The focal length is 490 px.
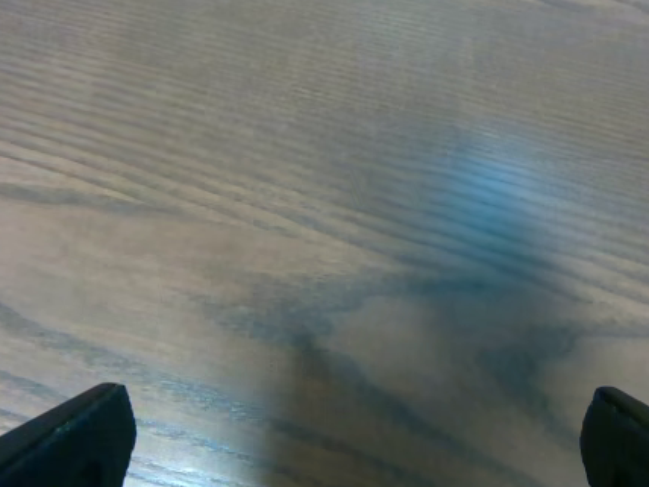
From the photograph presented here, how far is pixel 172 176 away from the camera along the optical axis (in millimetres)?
231

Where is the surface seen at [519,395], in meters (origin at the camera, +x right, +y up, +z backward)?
(0.078, -0.060, -0.191)

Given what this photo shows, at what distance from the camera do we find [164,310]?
0.207 m

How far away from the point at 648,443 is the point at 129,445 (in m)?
0.093

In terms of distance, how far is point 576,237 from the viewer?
217mm

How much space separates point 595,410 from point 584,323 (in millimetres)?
128

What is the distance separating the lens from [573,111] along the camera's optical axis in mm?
245

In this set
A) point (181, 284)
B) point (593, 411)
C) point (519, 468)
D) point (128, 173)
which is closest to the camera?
point (593, 411)

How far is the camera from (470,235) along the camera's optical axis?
218 millimetres

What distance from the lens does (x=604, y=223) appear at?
22.0cm

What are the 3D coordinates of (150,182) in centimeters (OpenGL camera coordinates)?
(-7.9, 2.8, -23.0)

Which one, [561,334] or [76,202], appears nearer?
[561,334]

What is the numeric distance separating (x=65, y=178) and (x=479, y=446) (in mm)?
213

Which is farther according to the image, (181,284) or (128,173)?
(128,173)

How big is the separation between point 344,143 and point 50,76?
15.3cm

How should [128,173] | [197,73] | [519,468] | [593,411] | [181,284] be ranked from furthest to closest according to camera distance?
[197,73] → [128,173] → [181,284] → [519,468] → [593,411]

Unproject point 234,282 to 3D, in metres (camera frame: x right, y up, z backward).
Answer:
(-0.038, -0.017, -0.211)

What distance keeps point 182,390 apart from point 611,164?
8.72 inches

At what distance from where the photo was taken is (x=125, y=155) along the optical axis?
23.6cm

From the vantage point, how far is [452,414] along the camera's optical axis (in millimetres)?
189

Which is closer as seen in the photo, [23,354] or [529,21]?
[23,354]

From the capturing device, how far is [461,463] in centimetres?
18.2

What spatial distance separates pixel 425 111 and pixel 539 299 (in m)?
0.107
